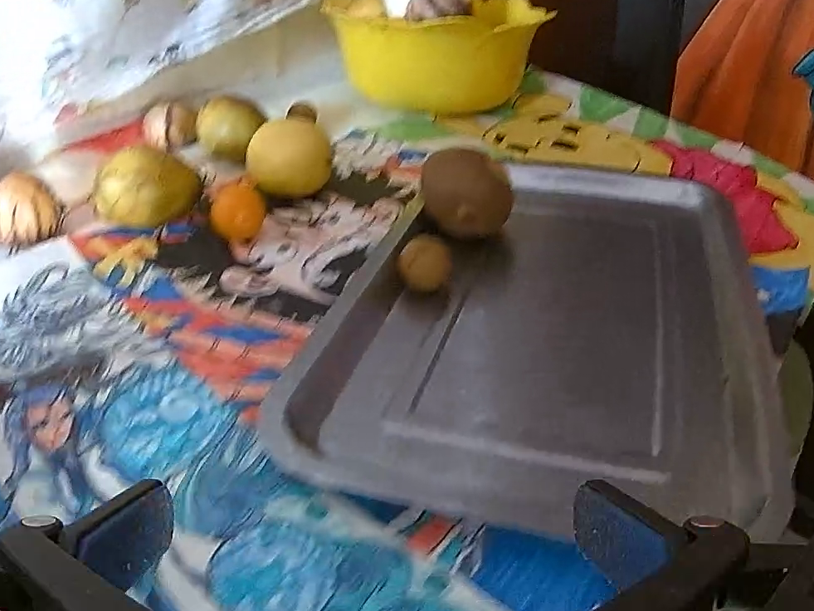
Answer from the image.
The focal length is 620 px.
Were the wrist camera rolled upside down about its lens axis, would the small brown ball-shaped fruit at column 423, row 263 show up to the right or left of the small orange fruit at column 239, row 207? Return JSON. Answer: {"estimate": "left"}
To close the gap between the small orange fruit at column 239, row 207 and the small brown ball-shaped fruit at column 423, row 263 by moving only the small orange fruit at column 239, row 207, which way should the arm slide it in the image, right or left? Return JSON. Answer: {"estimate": "right"}
